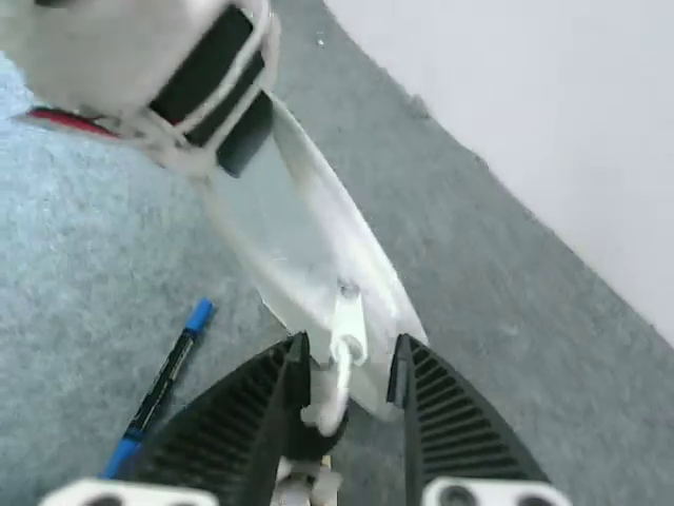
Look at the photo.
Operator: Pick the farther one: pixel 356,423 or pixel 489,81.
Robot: Pixel 489,81.
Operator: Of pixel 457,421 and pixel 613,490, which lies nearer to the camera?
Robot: Pixel 457,421.
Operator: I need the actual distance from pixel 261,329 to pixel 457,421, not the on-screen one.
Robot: About 23.8 centimeters.
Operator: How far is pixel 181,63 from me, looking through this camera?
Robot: About 11.6 centimeters.
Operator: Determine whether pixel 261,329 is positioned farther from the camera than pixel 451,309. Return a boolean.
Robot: False
